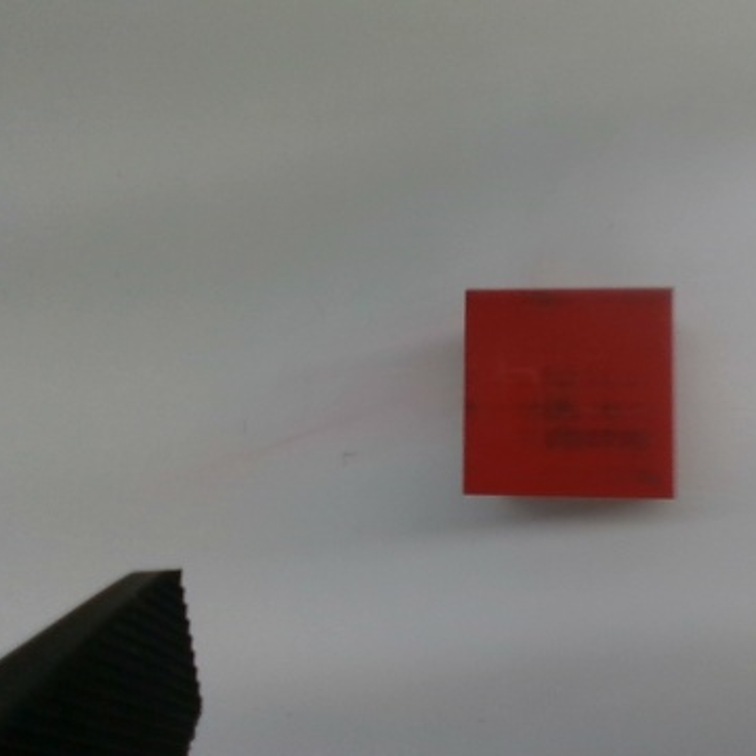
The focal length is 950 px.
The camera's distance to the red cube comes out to 23.1 centimeters.
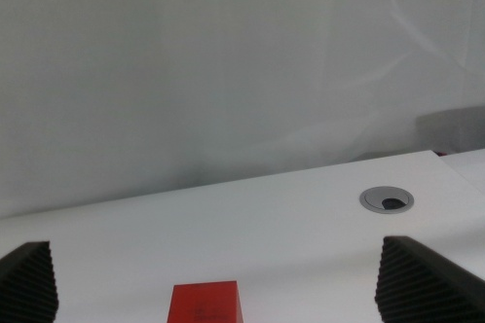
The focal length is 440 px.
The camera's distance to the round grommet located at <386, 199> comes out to 50.3 centimeters.
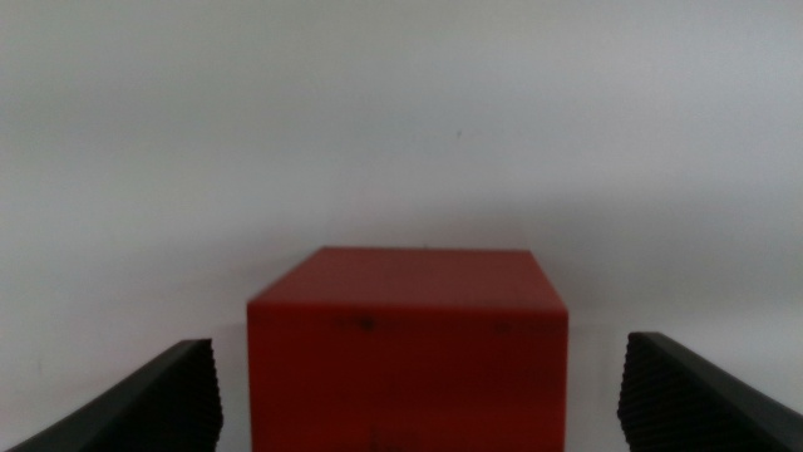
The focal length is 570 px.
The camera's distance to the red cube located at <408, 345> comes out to 9.6 centimeters.
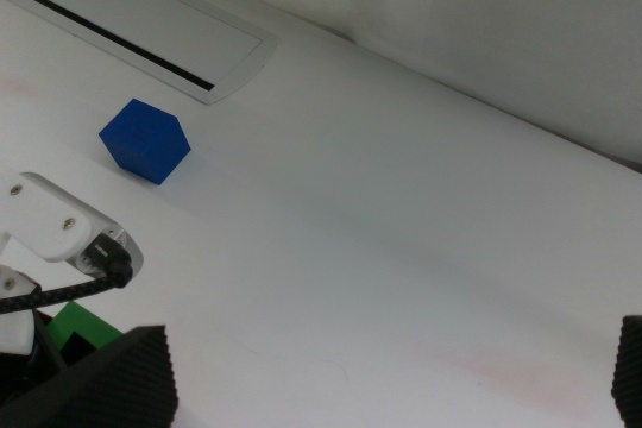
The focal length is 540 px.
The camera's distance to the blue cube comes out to 48.6 centimeters.
